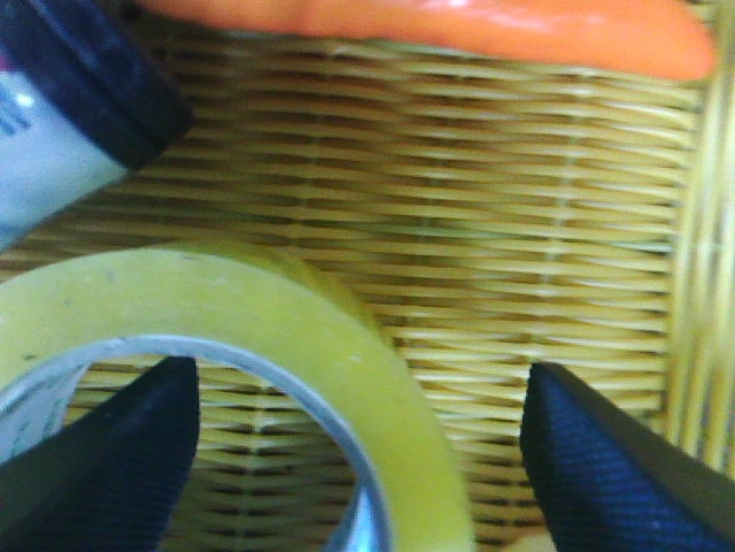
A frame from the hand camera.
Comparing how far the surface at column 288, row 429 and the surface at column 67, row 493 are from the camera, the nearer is the surface at column 67, row 493.
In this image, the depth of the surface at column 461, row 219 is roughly 154 millimetres.
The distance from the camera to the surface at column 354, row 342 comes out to 101 millimetres.
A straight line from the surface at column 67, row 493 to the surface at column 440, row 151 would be 115 millimetres long.
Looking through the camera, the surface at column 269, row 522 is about 157 millimetres away.
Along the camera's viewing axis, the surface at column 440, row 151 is 151 millimetres out.
